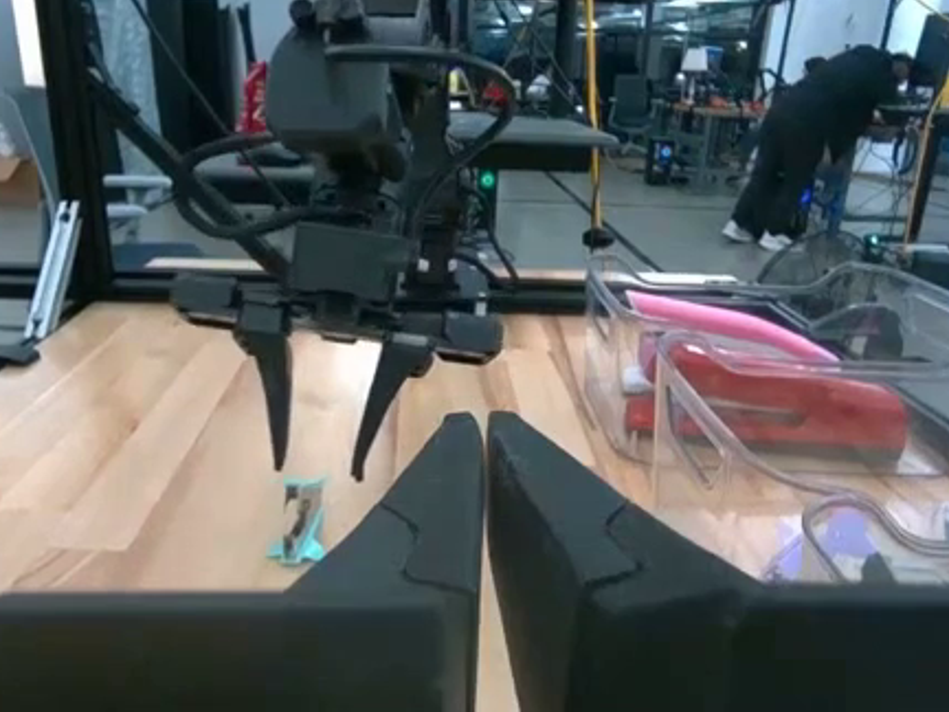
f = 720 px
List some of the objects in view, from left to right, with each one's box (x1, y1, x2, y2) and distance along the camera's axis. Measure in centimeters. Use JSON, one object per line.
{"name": "small light blue object", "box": [268, 477, 325, 567], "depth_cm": 38.4}
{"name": "office chair", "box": [606, 75, 655, 154], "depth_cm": 525.4}
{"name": "red stapler", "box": [624, 347, 907, 461], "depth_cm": 47.7}
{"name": "pink plastic object", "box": [626, 290, 837, 380], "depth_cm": 55.5}
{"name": "white lamp", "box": [681, 46, 710, 101], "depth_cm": 500.1}

